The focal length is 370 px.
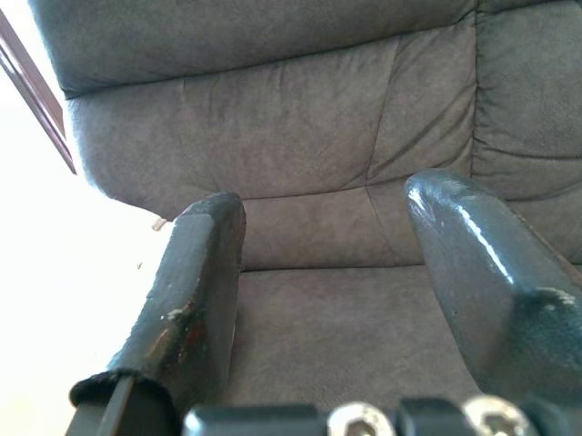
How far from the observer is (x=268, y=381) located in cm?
41.8

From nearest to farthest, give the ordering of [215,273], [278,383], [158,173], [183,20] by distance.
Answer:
1. [215,273]
2. [278,383]
3. [183,20]
4. [158,173]

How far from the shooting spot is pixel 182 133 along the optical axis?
562 mm

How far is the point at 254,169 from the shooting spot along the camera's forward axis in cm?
54.4

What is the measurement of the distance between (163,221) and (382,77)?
346 millimetres

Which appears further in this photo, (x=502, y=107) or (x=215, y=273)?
(x=502, y=107)

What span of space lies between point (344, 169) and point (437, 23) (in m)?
0.22

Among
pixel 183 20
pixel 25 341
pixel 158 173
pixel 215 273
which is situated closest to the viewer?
pixel 215 273

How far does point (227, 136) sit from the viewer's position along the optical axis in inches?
21.44

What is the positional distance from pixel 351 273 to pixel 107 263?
0.33 m

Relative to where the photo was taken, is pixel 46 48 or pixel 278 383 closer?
pixel 278 383

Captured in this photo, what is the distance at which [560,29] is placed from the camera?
0.42 metres

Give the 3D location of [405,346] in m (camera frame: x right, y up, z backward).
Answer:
(0.128, -0.152, -0.417)

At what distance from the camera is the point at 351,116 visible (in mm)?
501

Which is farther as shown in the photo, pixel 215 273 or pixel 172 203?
pixel 172 203

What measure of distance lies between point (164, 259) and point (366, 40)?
502 mm

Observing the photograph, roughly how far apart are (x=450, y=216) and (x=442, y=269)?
0.55 inches

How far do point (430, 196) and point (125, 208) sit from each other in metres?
0.44

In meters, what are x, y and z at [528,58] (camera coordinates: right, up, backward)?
(0.283, 0.186, -0.441)

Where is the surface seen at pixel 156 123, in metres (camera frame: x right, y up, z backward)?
(-0.211, 0.139, -0.571)

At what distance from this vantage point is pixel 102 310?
327 mm

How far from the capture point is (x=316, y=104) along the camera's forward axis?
20.01 inches

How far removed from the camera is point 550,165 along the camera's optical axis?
0.46 metres
